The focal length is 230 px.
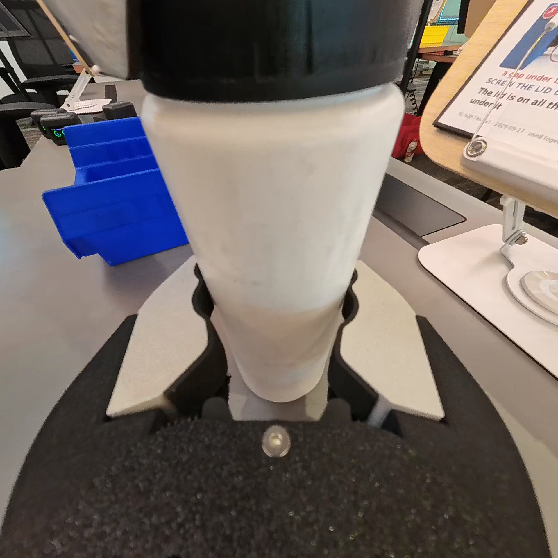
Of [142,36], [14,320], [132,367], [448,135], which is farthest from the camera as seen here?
[14,320]

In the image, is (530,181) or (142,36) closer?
(142,36)

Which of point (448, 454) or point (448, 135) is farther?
point (448, 135)

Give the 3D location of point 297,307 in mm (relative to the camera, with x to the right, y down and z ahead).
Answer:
(7, 11, 88)

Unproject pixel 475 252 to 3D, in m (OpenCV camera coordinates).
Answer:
(0.239, -0.032, 0.285)

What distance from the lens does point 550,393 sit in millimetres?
181

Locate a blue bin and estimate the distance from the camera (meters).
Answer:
(120, 193), 0.225 meters

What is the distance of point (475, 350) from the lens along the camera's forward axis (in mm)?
206

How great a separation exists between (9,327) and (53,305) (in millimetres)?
36

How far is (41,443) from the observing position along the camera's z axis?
51mm

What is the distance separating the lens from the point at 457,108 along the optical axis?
0.189 m

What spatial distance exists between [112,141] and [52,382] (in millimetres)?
339

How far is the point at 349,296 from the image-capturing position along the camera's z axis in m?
0.101

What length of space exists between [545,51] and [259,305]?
0.252 m

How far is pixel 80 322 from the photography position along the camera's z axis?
23.0 centimetres

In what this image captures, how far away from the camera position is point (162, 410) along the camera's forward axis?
0.059 metres

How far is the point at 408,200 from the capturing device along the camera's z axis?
0.375 meters

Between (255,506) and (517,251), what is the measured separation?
38.1 cm

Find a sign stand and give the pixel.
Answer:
[483, 271]
